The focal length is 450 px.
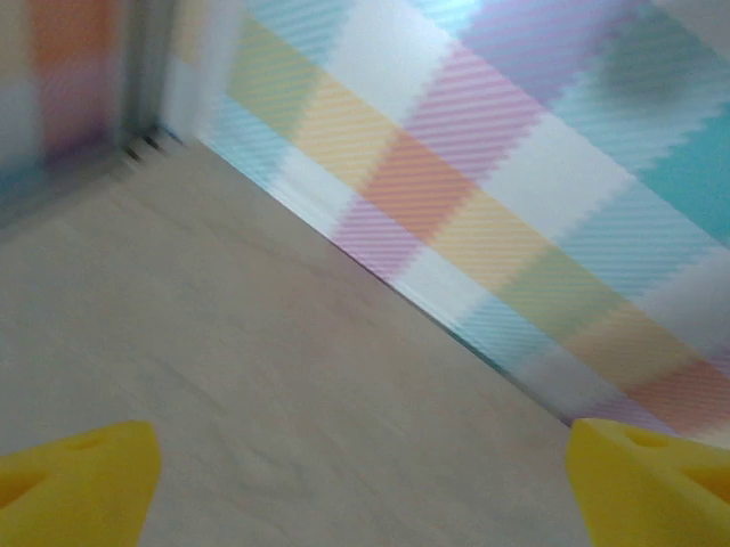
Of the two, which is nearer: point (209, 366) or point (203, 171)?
point (209, 366)

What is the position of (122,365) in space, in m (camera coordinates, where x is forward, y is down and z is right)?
(0.346, 0.070, -0.183)

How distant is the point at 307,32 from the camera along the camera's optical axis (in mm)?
386

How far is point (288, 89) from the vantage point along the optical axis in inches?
16.80

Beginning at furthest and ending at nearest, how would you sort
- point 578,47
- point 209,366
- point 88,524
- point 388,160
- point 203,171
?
point 203,171 → point 388,160 → point 209,366 → point 578,47 → point 88,524

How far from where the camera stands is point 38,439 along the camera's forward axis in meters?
0.30

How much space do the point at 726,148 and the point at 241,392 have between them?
408 millimetres

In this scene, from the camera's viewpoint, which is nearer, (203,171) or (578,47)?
(578,47)

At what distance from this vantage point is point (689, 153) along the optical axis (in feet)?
1.05

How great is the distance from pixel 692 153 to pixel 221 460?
41.6 cm

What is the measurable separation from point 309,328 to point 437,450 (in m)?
0.17

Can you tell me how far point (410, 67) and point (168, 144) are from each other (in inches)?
11.39

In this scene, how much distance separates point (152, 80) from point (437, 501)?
0.50 m

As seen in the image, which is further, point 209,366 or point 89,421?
point 209,366

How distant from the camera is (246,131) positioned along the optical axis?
47.6cm

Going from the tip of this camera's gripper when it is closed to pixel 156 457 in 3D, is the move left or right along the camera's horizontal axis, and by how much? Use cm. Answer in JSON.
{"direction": "left", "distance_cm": 4.4}

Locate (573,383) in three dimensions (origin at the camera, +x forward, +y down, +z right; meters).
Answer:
(0.497, 0.121, 0.240)

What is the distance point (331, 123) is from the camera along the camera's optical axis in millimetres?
430

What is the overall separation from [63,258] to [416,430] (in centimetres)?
34.9

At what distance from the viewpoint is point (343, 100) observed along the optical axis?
1.347 ft

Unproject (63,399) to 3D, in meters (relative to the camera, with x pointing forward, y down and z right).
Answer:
(0.316, 0.089, -0.210)

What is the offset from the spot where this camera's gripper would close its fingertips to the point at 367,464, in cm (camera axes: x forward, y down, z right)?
(29.6, 13.0, 0.7)

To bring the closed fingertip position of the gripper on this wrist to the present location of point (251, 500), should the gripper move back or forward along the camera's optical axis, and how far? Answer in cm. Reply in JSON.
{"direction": "forward", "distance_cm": 24.0}

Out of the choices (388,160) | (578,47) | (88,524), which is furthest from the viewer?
(388,160)

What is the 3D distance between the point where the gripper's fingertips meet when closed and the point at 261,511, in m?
0.29

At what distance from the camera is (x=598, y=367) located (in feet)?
1.54

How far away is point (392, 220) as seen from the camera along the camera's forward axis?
1.534 feet
